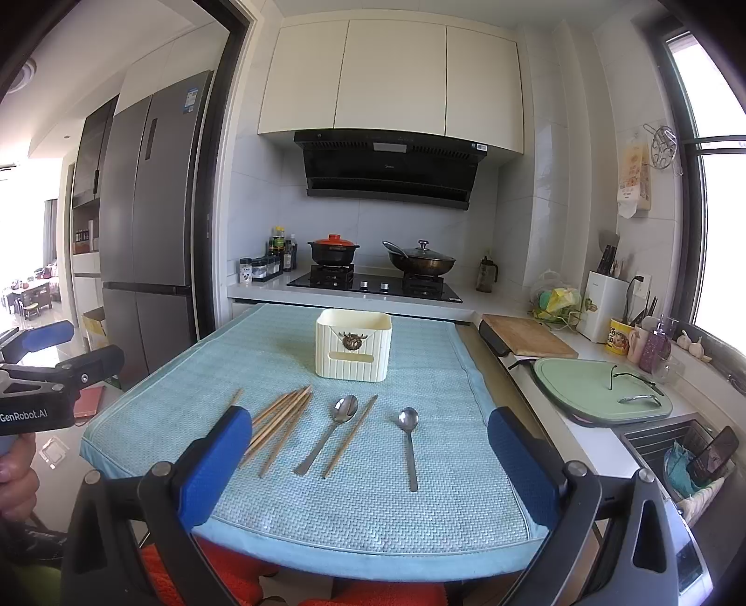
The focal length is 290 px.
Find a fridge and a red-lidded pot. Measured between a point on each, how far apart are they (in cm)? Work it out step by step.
Fridge: pixel (164, 261), depth ≈ 104.7 cm
Red-lidded pot: pixel (327, 251), depth ≈ 127.1 cm
Offset in the image plane ≈ 74.8 cm
Depth offset = 127.1 - 104.7 = 22.4 cm
Straight-line distance = sqrt(offset in the image plane^2 + depth offset^2) = sqrt(74.8^2 + 22.4^2) = 78.1 cm
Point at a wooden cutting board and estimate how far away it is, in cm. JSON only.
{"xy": [524, 335], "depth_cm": 75.1}
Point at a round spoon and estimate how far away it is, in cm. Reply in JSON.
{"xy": [408, 419], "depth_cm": 47.4}
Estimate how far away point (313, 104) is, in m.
1.014
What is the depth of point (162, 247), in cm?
102.7
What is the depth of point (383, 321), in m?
0.678
